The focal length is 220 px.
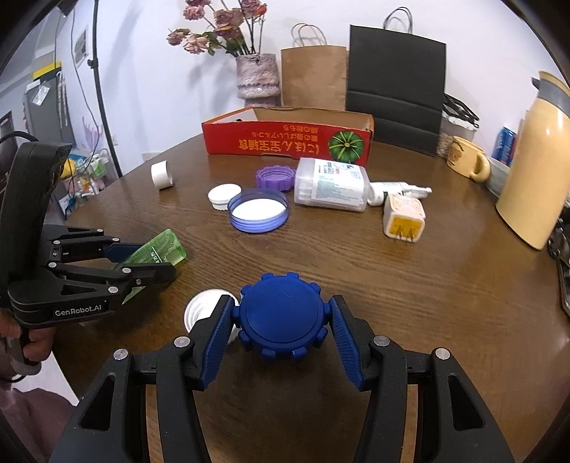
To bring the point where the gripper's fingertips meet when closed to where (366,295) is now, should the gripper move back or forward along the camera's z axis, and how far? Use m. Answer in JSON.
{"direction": "forward", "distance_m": 0.029}

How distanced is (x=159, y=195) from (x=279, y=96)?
49.8 cm

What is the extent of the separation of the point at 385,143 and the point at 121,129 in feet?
4.856

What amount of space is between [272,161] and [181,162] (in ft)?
0.645

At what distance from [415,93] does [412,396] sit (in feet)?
1.880

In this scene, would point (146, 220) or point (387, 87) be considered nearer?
point (146, 220)

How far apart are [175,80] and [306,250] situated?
987mm

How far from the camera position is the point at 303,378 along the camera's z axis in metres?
0.115

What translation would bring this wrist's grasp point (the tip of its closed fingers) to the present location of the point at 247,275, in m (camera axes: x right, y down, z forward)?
(-0.030, -0.009, 0.050)

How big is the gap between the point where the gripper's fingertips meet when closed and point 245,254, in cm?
8.0

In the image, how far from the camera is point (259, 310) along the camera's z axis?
10.4cm

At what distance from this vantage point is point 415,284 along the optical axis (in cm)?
16.1

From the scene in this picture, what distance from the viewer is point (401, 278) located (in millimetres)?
167

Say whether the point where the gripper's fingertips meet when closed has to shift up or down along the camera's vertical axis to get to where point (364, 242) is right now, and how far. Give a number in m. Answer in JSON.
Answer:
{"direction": "up", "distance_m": 0.035}

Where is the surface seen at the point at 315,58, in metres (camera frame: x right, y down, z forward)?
(0.092, -0.502, 0.438)

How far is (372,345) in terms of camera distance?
7.0 cm

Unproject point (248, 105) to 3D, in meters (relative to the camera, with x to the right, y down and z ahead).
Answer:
(-0.101, -0.410, 0.565)

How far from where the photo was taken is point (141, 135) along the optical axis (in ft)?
3.147

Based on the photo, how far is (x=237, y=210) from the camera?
23.5 cm

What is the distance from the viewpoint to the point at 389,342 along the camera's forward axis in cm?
7.0

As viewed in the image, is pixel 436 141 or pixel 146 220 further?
pixel 436 141

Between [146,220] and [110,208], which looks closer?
[146,220]

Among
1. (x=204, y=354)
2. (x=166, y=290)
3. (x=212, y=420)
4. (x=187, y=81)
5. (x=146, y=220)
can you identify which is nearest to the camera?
(x=204, y=354)

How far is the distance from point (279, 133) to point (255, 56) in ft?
1.141

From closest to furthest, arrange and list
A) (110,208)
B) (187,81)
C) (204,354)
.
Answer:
(204,354) → (110,208) → (187,81)

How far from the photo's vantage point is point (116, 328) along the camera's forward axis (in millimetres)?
134

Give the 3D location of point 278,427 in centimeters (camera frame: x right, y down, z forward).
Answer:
(-0.2, 10.6, 9.1)
